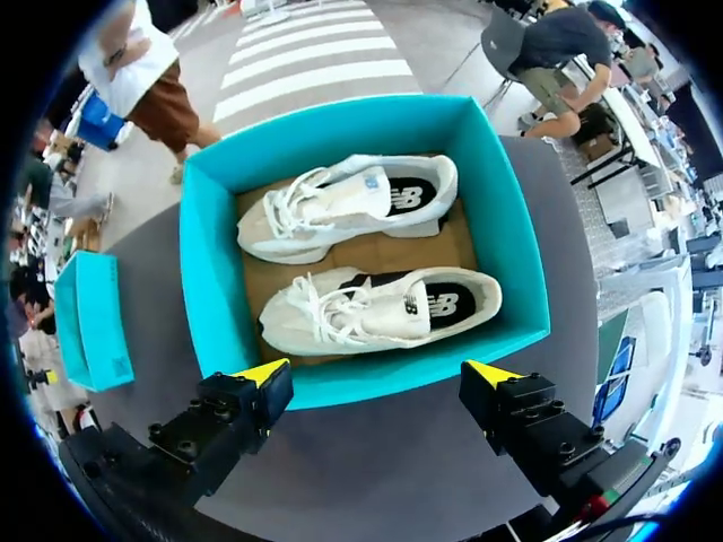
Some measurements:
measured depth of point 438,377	8 in.
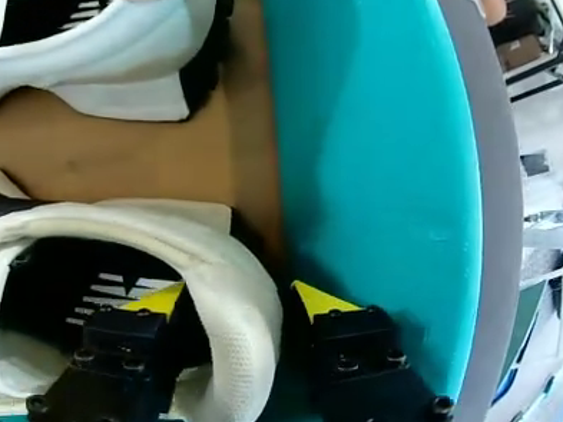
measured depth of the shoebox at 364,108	4 in.
